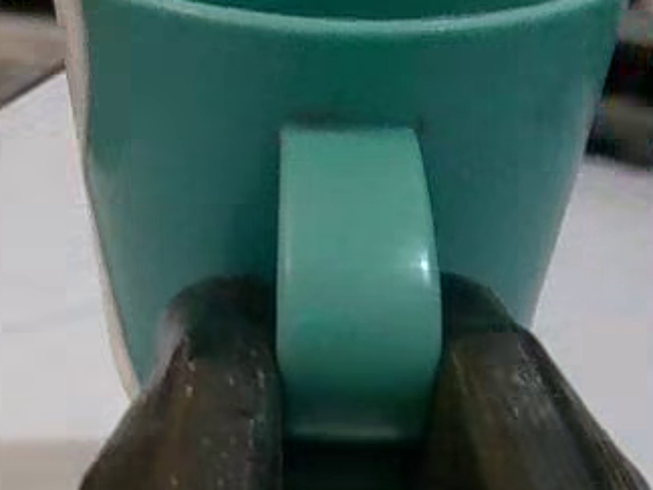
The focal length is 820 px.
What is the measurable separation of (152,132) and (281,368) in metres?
0.04

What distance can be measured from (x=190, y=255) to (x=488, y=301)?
4.0 cm

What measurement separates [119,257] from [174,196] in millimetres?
25

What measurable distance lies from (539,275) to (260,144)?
0.184ft

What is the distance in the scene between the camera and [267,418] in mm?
66

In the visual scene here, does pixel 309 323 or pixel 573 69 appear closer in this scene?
pixel 309 323

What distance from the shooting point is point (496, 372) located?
0.230 ft

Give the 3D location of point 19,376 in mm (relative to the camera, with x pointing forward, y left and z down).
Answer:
(237, 92, 39)

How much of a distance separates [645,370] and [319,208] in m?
0.26

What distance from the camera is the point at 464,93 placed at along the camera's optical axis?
0.09 meters

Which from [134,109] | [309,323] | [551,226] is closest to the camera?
[309,323]

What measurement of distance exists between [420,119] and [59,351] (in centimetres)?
19.4

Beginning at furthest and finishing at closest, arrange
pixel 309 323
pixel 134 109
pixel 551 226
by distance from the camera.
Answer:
pixel 551 226 → pixel 134 109 → pixel 309 323

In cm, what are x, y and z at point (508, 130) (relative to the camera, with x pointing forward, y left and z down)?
(9.5, -2.0, -1.3)

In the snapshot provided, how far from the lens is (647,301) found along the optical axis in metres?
0.37

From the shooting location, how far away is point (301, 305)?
0.236ft

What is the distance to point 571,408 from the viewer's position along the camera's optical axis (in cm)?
6.8

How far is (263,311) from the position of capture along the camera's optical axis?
81mm

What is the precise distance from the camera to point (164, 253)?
10.9 centimetres

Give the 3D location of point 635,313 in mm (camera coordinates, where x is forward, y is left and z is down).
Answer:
(352, -128, 29)

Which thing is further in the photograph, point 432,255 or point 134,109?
point 134,109

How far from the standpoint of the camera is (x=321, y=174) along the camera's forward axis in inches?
3.24
